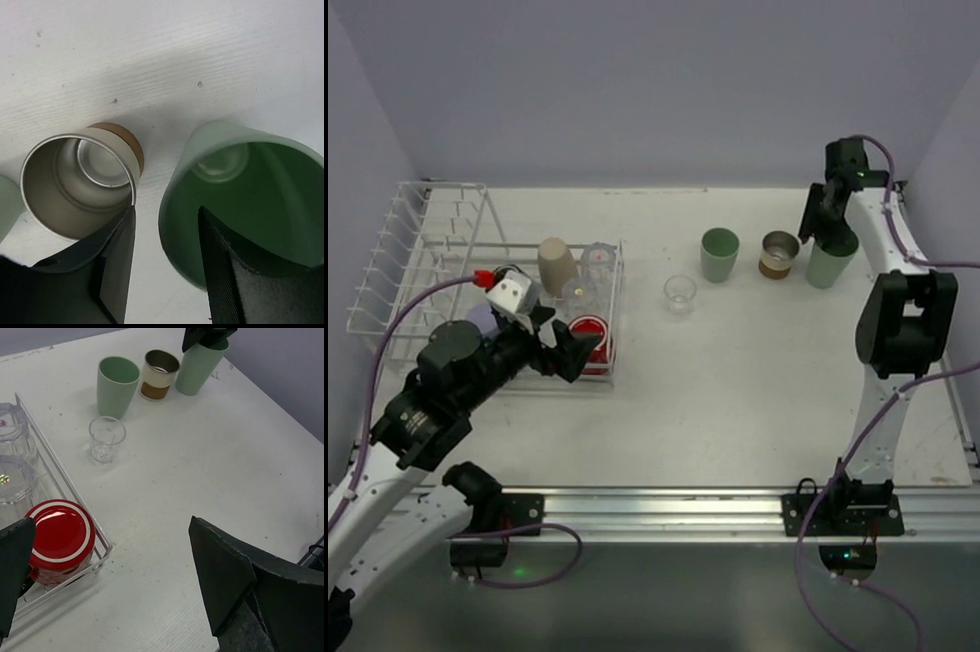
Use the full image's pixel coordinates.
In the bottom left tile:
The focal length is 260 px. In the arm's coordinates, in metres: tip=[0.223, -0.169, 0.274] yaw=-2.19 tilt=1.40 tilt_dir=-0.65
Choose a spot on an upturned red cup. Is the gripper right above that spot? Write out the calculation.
Upturned red cup: at (60, 537)
Going straight down, the gripper lands at: (83, 607)
Error right in the image ≈ -0.035 m
Error up in the image ≈ 0.050 m
Image right, in the arm's axes = (cos(yaw), sin(yaw)) = (cos(-2.19), sin(-2.19)) = (-0.580, -0.814)
Image up, in the arm's axes = (-sin(yaw), cos(yaw)) = (0.814, -0.580)
Move = error right × image right + error up × image up = -0.035 × (-0.580, -0.814) + 0.050 × (0.814, -0.580) = (0.061, -0.001) m
Target = tip + move = (0.223, -0.169) + (0.061, -0.001) = (0.284, -0.170) m
Length of the move = √(0.061² + (-0.001)²) = 0.061 m
Lined up (within 0.02 m)? 0.061 ≥ 0.02, so no
